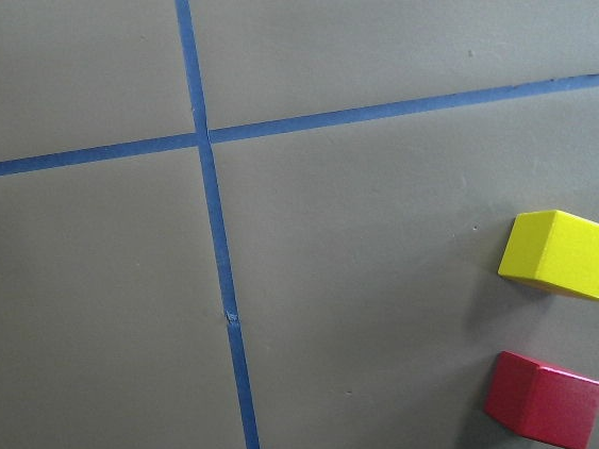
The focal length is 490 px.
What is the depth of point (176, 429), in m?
0.362
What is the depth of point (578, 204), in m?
0.371
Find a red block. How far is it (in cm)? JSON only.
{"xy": [548, 403], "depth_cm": 32.3}
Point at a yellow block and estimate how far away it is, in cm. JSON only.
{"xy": [550, 255], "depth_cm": 32.0}
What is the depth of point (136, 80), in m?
0.355
